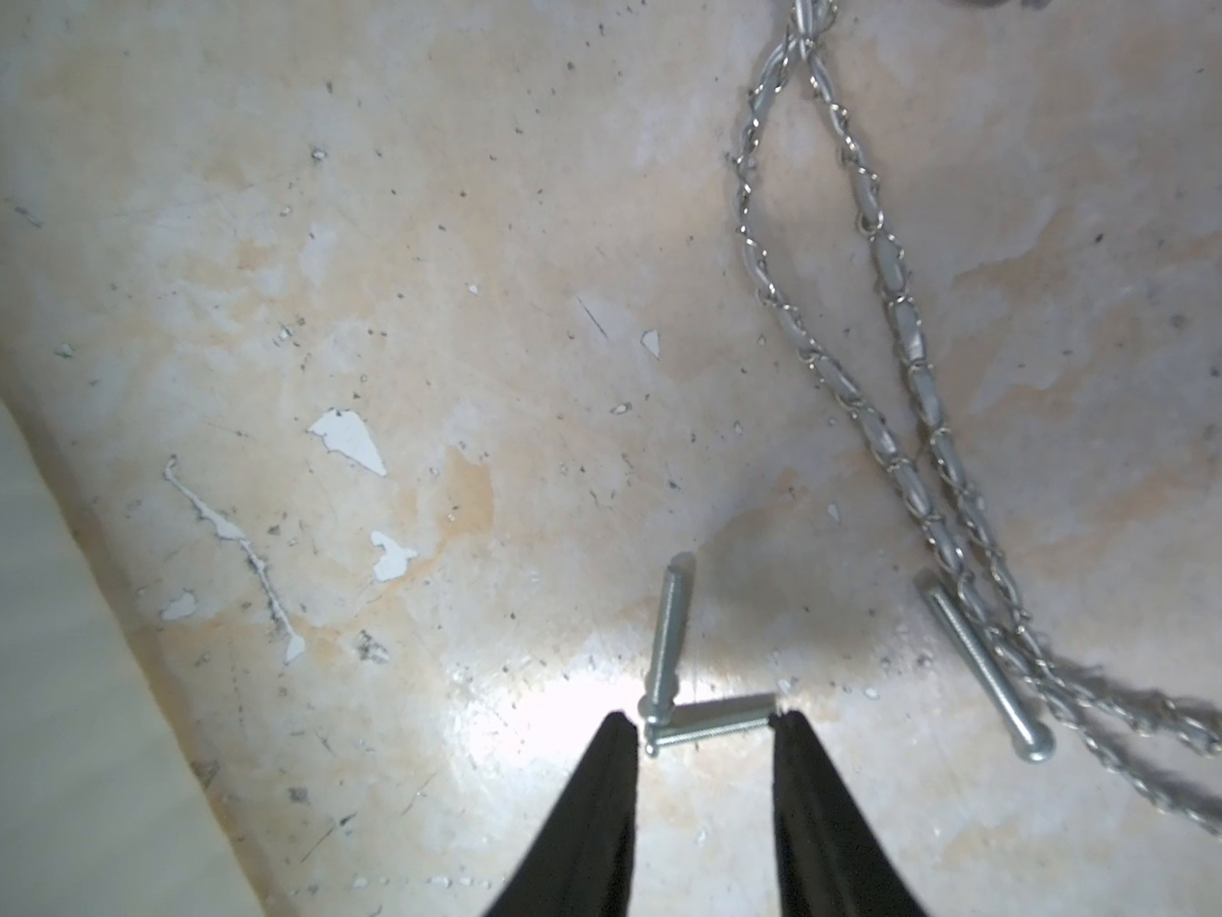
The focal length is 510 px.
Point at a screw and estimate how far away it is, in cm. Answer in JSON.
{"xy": [654, 708], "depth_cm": 12.3}
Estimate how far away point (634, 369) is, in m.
0.119
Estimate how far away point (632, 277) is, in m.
0.117
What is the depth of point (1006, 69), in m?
0.108
